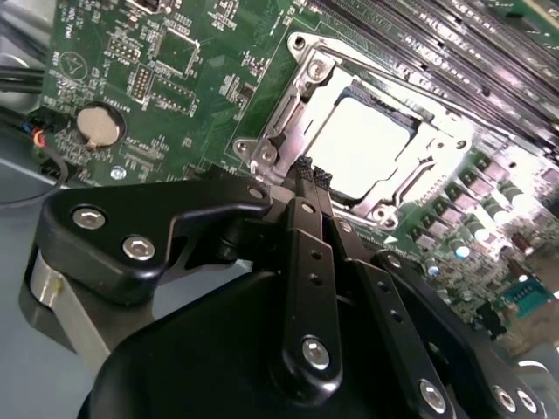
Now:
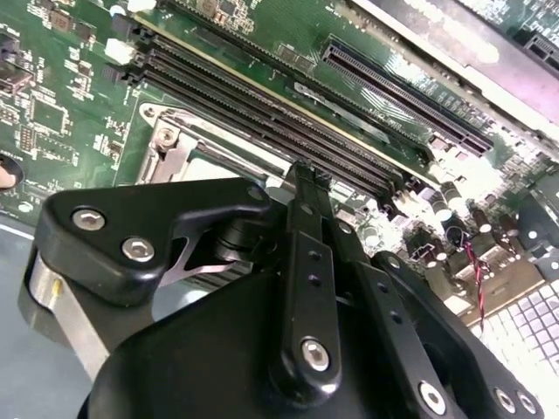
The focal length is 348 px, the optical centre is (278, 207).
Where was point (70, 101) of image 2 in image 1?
[206, 32]
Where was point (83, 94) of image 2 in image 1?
[224, 23]
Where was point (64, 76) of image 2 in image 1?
[207, 0]
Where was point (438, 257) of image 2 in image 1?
out of view
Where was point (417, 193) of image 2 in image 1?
out of view
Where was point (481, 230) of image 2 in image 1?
out of view
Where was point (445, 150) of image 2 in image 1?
out of view
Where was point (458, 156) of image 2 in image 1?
out of view
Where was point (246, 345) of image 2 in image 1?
on the gripper
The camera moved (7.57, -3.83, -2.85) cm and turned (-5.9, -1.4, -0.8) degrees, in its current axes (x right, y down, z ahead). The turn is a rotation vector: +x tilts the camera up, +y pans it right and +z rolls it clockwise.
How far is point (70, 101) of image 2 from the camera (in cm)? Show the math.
Same point in image 1: (206, 32)
Lens distortion: small
Corrected for the turn = (206, 32) rotated by (5.9, 1.4, 0.8) degrees = (214, -16)
Parallax in x = 214 − 70 = 144 px
Pixels from centre = 214 − 278 = -64 px
Depth = (focal length × move right − pixels from centre × move ahead) / parallax = (348 × 7.57 − (-64) × (-2.85)) / 144 = (2634.36 − 182.4) / 144 = 2451.96 / 144 = 17.0 cm
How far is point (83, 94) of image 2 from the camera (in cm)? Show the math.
Same point in image 1: (224, 23)
Lens distortion: small
Corrected for the turn = (224, 23) rotated by (5.9, 1.4, 0.8) degrees = (233, -26)
Parallax in x = 233 − 83 = 150 px
Pixels from centre = 233 − 278 = -45 px
Depth = (focal length × move right − pixels from centre × move ahead) / parallax = (348 × 7.57 − (-45) × (-2.85)) / 150 = (2634.36 − 128.25) / 150 = 2506.11 / 150 = 16.7 cm
